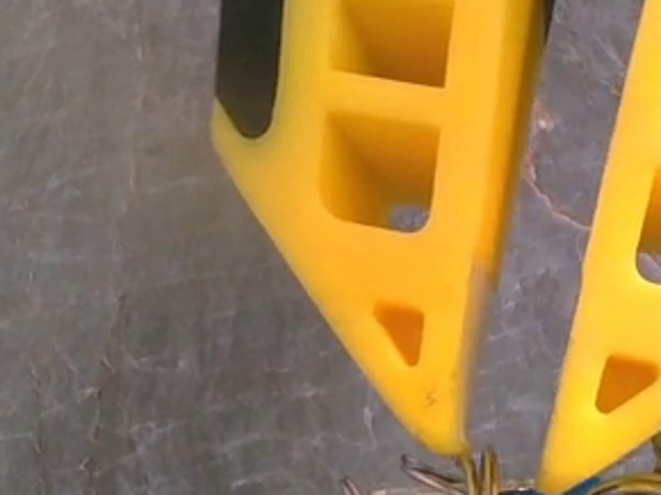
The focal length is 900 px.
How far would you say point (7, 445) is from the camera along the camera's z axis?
1.027 ft

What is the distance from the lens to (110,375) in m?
0.320

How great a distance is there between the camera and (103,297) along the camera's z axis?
1.109ft

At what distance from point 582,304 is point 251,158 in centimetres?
3.3

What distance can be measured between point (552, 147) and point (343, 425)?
0.132m

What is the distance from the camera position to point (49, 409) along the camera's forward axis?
1.041ft

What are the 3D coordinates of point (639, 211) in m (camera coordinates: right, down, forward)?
(0.026, -0.003, 0.074)

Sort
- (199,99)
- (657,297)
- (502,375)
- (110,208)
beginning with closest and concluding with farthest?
1. (657,297)
2. (502,375)
3. (110,208)
4. (199,99)

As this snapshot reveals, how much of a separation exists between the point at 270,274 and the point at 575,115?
13.3cm

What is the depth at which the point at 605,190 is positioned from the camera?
74 mm

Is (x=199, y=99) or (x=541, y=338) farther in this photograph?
(x=199, y=99)

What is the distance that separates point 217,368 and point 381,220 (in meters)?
0.228

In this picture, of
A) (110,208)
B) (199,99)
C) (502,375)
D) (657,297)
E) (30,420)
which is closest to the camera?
(657,297)

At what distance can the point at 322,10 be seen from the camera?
80mm

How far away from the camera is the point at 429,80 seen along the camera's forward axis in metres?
0.088

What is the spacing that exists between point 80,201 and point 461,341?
303mm

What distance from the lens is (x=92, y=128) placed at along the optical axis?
38.6cm

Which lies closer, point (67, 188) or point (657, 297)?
point (657, 297)

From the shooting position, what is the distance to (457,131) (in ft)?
0.256

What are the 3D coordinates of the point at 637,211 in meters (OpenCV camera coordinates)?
(0.026, -0.003, 0.074)

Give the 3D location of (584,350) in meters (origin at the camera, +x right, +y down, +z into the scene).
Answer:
(0.022, 0.009, 0.077)

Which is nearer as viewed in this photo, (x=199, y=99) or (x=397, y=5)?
(x=397, y=5)

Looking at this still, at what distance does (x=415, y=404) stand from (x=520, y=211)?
0.250 m
